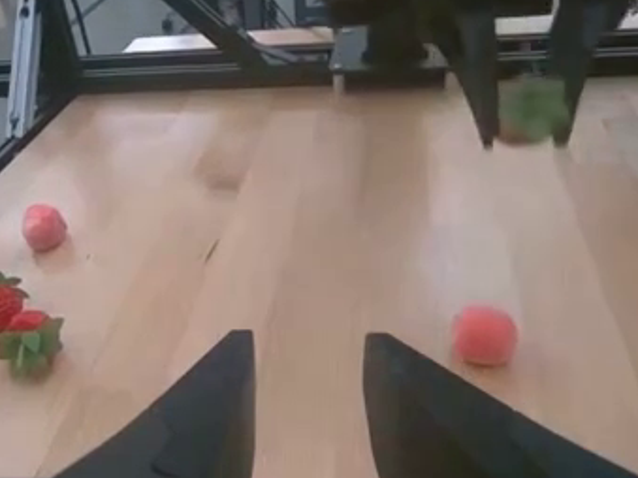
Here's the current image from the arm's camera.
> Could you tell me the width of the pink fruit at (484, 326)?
Approximately 3 cm.
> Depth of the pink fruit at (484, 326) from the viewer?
Approximately 30 cm.
